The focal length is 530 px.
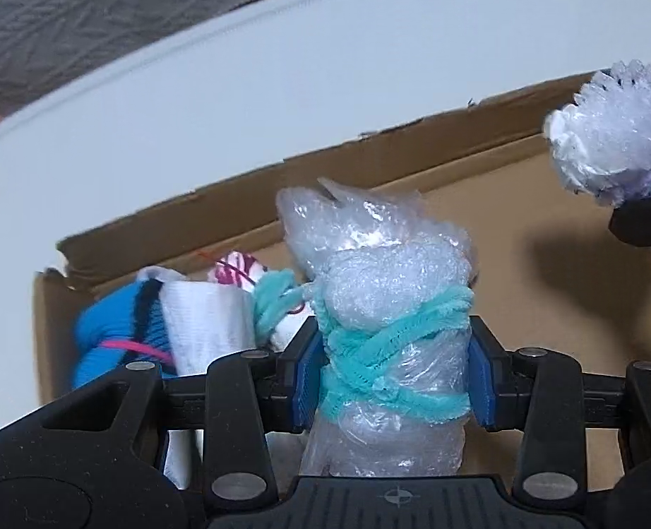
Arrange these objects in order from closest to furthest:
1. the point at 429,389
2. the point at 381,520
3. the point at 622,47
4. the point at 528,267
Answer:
the point at 381,520
the point at 429,389
the point at 528,267
the point at 622,47

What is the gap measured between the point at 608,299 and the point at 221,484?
0.20 m

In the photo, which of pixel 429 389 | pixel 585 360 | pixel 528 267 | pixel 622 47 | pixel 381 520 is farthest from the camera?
pixel 622 47

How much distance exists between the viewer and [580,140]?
0.14 meters

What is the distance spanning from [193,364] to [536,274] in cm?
15.0

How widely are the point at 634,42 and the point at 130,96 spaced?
33.9 cm

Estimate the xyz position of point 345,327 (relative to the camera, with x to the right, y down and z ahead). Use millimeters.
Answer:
(5, 15, 130)

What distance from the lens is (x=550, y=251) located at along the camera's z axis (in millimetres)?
228

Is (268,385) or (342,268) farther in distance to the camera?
(342,268)

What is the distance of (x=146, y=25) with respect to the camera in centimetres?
92.4

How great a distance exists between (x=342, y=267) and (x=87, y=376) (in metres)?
0.12

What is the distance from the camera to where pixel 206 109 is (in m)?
0.31

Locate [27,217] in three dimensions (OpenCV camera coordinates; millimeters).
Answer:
(-188, -24, 295)

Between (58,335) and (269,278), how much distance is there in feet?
0.31

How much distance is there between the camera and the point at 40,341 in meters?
0.20

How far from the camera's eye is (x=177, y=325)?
0.599 ft

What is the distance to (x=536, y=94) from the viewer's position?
0.22 m

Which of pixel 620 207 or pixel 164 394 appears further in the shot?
pixel 620 207

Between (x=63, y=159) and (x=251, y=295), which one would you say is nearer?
(x=251, y=295)

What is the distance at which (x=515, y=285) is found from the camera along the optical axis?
0.22m

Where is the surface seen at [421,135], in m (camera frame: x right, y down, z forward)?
(0.042, -0.057, 0.227)

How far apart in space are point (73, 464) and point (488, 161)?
0.23 m

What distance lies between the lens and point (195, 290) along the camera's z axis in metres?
0.18
